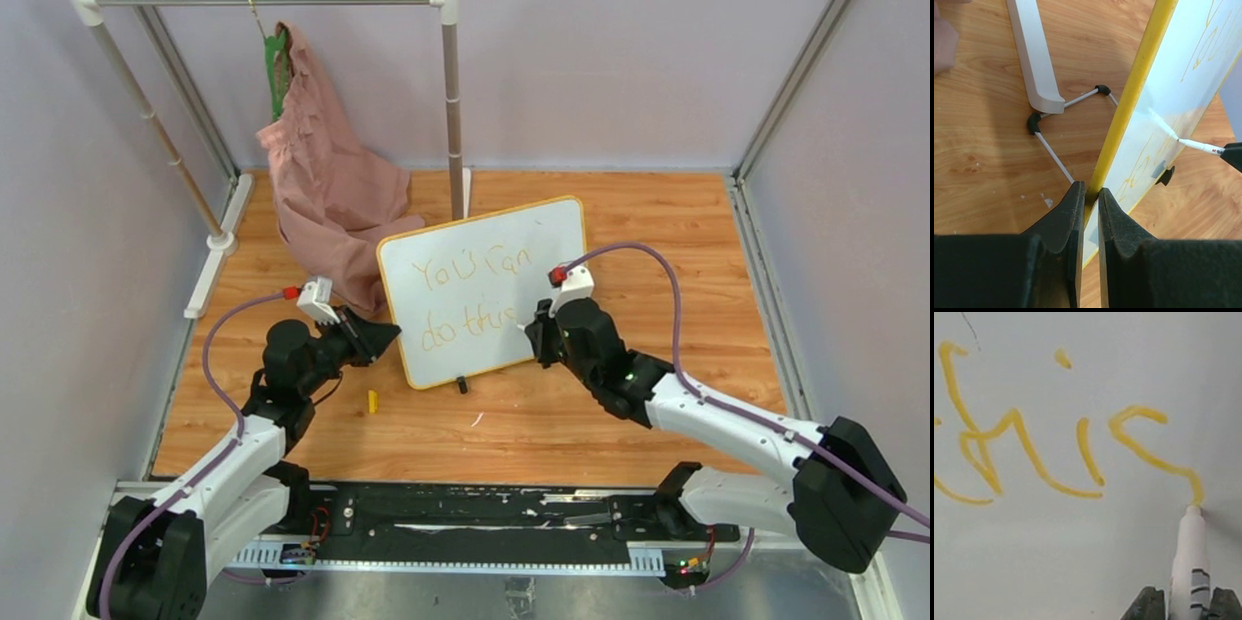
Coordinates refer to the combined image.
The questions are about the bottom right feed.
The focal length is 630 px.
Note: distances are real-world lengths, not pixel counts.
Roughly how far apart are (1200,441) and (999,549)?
88 mm

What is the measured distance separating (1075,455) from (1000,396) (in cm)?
2.6

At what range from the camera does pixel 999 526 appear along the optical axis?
21.8 centimetres

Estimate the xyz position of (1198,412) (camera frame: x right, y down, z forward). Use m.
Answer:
(0.030, -0.014, 0.167)

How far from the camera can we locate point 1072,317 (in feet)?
0.530

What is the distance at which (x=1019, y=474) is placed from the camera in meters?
0.200

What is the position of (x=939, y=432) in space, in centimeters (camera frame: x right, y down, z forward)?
(-4.2, -0.9, 20.0)

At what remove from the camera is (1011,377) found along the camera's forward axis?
17.9cm

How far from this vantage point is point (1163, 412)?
0.559 ft

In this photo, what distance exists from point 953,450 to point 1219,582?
0.093 m

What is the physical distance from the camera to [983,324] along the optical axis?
6.74 inches

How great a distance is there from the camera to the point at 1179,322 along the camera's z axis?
0.502 ft

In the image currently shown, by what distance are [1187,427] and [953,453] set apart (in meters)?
0.074

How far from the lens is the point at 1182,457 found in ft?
0.583

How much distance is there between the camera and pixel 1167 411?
0.169 metres

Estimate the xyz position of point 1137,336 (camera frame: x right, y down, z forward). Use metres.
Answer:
(0.013, -0.032, 0.159)

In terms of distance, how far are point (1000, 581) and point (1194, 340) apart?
4.82 inches

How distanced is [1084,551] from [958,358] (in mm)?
73

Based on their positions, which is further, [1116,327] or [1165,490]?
[1165,490]
